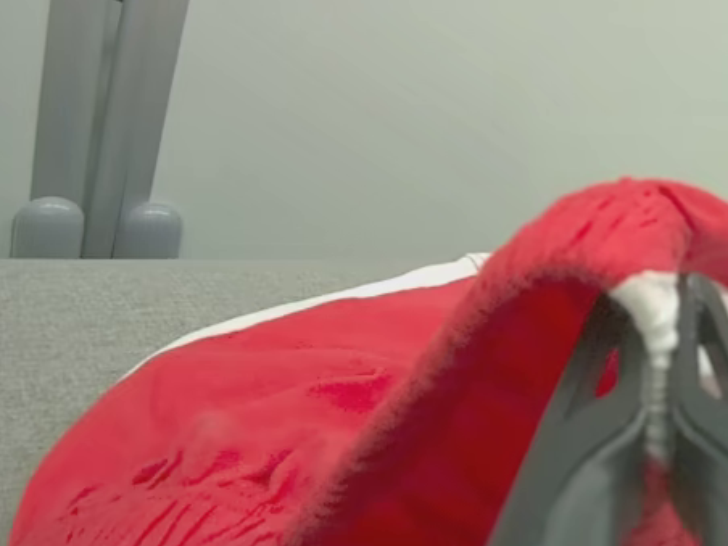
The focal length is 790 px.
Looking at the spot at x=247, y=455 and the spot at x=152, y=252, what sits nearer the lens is the spot at x=247, y=455.
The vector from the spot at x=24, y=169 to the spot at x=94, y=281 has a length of 29.7 cm.
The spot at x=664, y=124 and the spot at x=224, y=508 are 75.3 cm apart.
